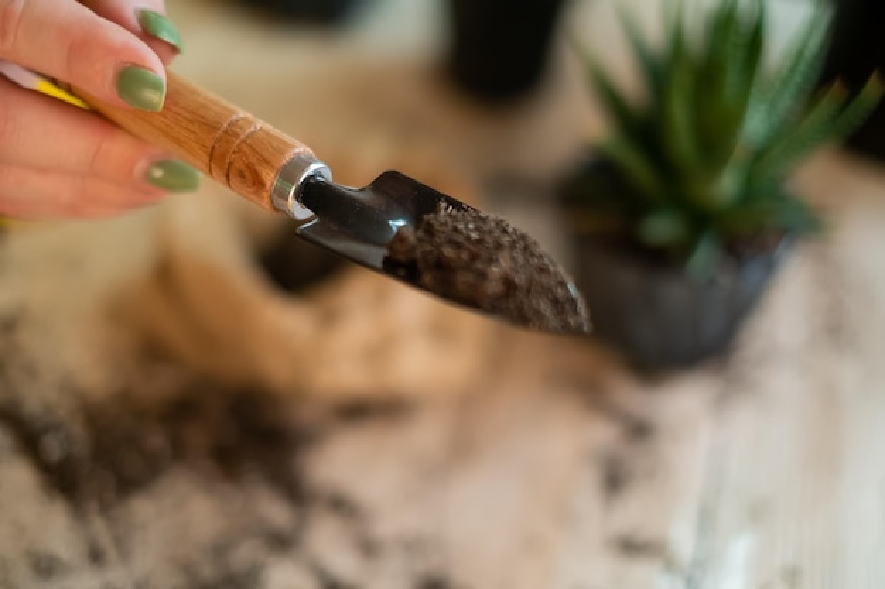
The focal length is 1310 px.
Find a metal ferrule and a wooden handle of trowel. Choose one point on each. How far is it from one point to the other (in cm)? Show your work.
Metal ferrule: at (294, 184), depth ≈ 35.3 cm
Wooden handle of trowel: at (211, 137), depth ≈ 36.4 cm
Gap across the image ≈ 2.8 cm
Depth gap = 36.4 - 35.3 = 1.1 cm
Straight-line distance = sqrt(gap across the image^2 + depth gap^2) = sqrt(2.8^2 + 1.1^2) = 3.0 cm
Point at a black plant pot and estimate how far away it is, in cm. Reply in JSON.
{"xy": [667, 301], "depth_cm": 50.1}
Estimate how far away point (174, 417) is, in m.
0.506
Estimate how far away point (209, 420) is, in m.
0.508
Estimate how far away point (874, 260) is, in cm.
57.3
